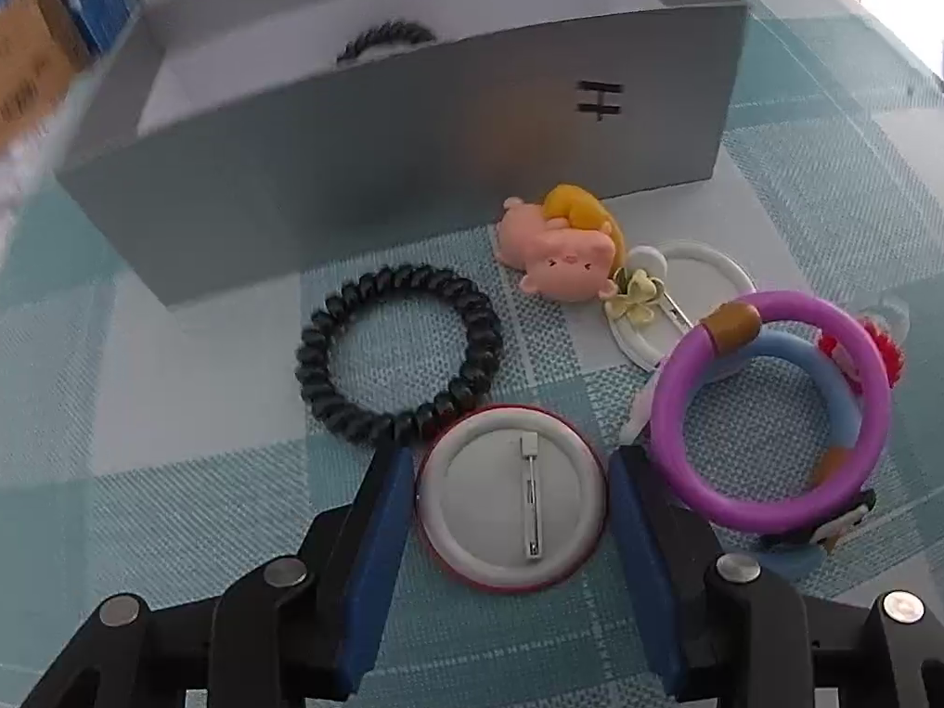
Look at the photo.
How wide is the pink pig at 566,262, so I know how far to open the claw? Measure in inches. Approximately 0.8in.
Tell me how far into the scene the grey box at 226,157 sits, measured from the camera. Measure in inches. Approximately 4.7in.
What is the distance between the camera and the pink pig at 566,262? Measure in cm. Approximately 13.3cm.
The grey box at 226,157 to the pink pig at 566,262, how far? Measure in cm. Approximately 8.5cm.
